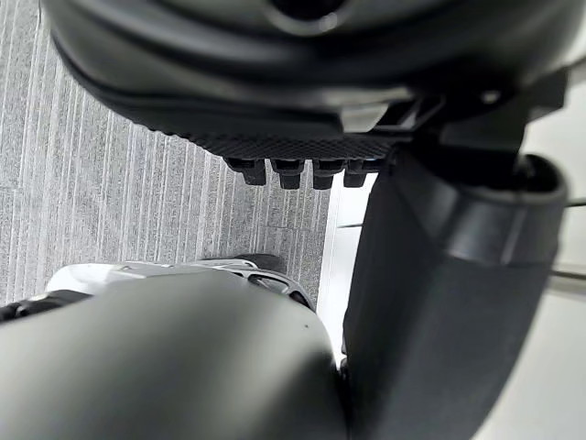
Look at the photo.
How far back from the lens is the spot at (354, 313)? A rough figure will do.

7 cm

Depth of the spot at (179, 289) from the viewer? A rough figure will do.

8 cm

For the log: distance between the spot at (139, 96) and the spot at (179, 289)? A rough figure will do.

5 cm

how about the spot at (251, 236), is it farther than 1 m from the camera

no

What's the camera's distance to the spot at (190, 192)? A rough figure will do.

59 cm

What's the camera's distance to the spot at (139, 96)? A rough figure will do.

5 cm

